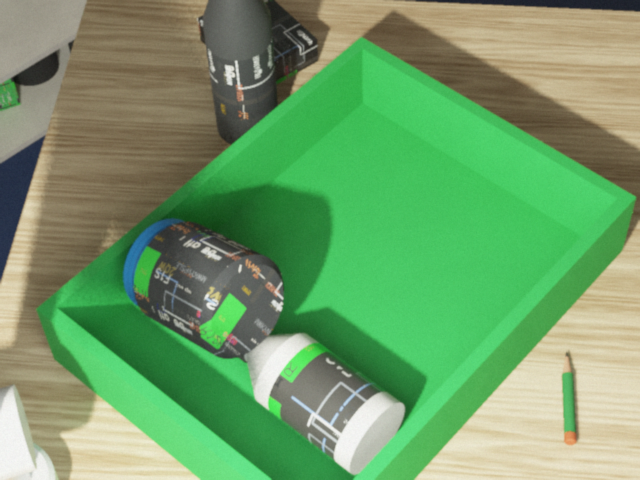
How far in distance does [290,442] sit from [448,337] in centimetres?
16.3

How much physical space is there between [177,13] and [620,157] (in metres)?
0.47

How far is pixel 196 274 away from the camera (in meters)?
0.98

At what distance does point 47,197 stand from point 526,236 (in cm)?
43.9

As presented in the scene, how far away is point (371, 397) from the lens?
98.2 centimetres

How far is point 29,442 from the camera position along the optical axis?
936 mm

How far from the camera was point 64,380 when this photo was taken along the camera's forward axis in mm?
1078

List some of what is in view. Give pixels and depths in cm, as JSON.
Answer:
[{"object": "bottle", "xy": [323, 398], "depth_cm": 98.3}, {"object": "pen", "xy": [568, 403], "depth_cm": 103.9}]

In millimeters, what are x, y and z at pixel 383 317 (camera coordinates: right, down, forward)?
(54, 66, 1103)

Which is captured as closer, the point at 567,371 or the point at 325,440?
the point at 325,440

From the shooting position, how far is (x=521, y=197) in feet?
3.85

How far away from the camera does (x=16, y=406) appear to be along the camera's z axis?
0.91 m

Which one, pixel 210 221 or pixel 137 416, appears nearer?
pixel 137 416

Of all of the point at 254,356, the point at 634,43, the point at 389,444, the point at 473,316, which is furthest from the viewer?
the point at 634,43

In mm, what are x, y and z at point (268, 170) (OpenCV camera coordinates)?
(-47, -63, 1181)

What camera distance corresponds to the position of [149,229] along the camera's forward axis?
1034 mm

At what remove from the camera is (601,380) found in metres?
1.06

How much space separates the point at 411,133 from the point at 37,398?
0.42 m
